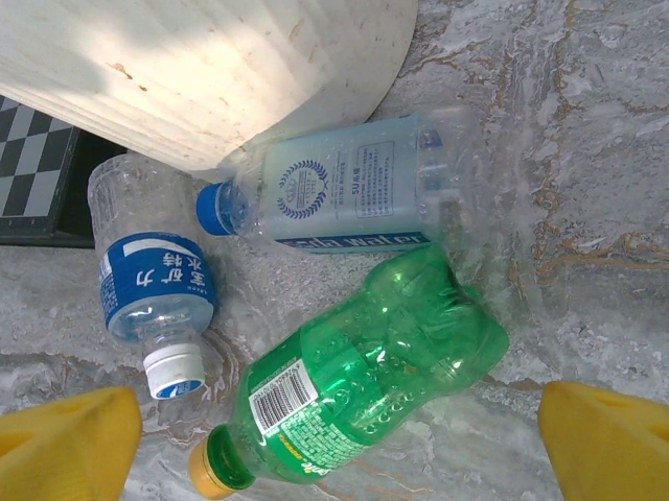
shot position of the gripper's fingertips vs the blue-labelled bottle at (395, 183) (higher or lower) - Lower.
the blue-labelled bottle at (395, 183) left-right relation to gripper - Right.
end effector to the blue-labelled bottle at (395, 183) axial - 9 centimetres.
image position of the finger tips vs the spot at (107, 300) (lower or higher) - Lower.
